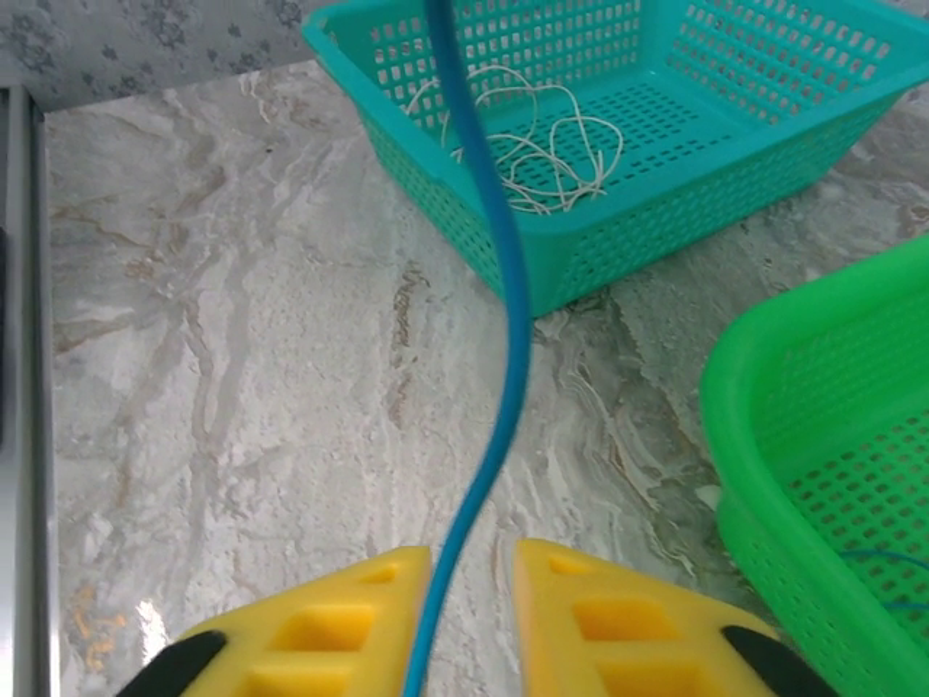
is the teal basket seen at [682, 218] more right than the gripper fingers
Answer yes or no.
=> Yes
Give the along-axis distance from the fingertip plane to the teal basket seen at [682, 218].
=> About 258 millimeters along the axis.
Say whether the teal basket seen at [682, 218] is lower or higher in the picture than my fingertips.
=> In the picture, the teal basket seen at [682, 218] appears higher than the fingertips.
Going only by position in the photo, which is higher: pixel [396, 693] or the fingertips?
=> In the photo, the fingertips appear higher than pixel [396, 693].
